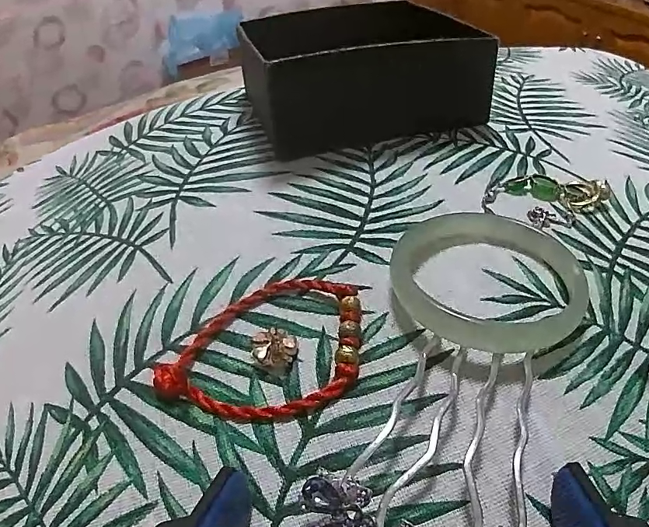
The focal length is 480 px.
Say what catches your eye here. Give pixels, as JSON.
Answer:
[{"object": "jade bangle", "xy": [485, 293]}]

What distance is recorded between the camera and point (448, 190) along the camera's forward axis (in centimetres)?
21.7

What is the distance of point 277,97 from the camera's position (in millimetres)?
224

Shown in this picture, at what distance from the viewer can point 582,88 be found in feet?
1.073

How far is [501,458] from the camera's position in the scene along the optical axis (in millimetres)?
116

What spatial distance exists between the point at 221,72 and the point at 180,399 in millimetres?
1379

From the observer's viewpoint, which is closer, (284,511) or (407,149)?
(284,511)

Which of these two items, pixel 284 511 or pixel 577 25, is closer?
pixel 284 511

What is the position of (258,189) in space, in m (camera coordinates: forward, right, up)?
(0.233, -0.033, 0.037)

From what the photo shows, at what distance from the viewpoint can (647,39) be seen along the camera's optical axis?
1.062 m

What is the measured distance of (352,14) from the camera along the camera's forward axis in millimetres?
321

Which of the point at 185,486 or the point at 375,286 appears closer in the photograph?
the point at 185,486

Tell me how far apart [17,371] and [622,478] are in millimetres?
218

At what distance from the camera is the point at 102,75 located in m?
1.809

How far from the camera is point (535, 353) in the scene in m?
0.141

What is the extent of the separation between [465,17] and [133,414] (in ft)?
6.876

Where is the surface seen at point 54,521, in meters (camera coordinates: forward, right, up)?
(0.114, -0.087, -0.072)
